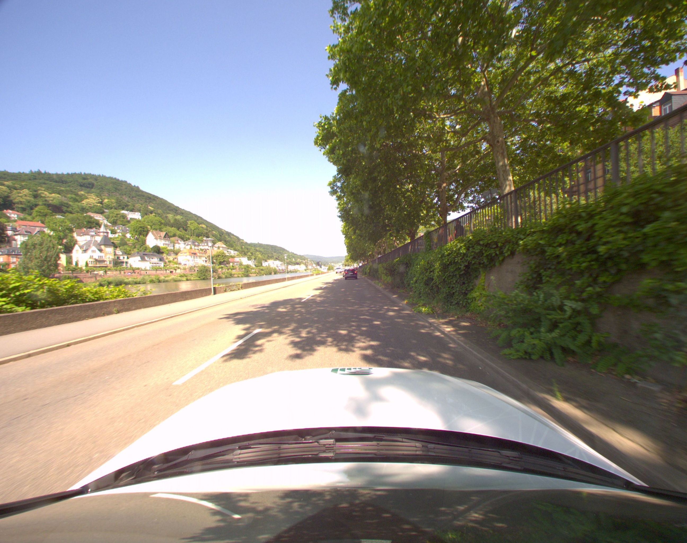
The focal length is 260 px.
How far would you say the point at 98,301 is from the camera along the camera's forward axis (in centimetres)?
1089

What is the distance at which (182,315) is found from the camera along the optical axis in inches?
414

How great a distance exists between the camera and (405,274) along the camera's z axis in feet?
46.7

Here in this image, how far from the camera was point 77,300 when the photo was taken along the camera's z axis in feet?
33.7

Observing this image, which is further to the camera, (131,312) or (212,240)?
(212,240)

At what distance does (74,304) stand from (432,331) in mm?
13609

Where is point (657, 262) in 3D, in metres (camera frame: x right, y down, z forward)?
(2.88, -0.07, 2.39)

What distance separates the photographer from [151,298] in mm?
12743

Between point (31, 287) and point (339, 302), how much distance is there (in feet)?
36.0

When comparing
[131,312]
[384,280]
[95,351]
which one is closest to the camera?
[95,351]

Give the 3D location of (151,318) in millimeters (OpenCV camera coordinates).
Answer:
(-7231, 1761, 9457)

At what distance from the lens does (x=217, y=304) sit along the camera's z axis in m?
13.4

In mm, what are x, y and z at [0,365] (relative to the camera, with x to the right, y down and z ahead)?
(-6895, 1861, 5091)

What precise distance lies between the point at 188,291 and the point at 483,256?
16.2 metres

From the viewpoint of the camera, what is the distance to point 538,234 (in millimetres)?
4055

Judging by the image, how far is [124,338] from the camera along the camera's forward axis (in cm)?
686

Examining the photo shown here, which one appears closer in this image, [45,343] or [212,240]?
[45,343]

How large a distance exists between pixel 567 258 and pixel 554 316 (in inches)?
32.3

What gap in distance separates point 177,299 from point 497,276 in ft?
52.0

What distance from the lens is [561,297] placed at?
12.8 ft

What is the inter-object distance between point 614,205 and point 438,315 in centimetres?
496

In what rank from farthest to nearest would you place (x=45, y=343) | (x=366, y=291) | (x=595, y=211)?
1. (x=366, y=291)
2. (x=45, y=343)
3. (x=595, y=211)

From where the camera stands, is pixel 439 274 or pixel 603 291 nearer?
pixel 603 291
